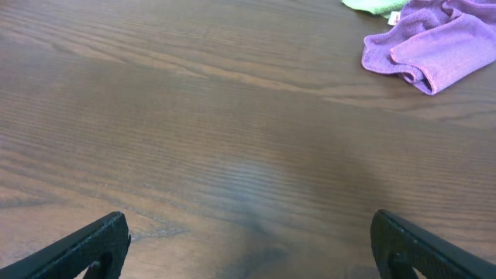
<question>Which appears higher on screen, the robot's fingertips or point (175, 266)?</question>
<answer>the robot's fingertips</answer>
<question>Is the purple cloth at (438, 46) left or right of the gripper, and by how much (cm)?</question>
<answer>right 26.7</answer>
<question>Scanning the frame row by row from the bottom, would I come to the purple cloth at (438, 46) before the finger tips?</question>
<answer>no</answer>
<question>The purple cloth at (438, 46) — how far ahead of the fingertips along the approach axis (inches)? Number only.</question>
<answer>11.8</answer>
